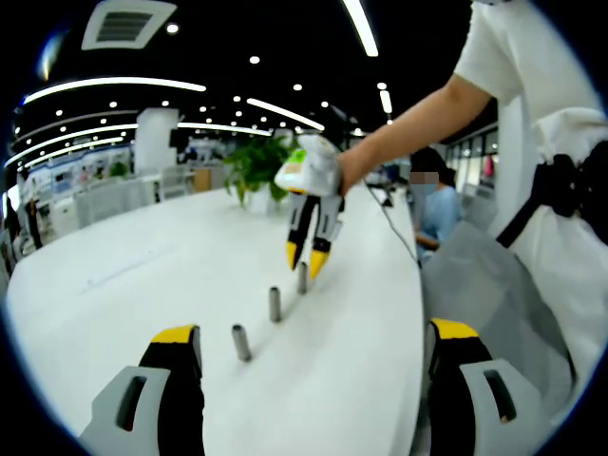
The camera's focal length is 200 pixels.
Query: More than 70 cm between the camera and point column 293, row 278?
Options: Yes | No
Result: No
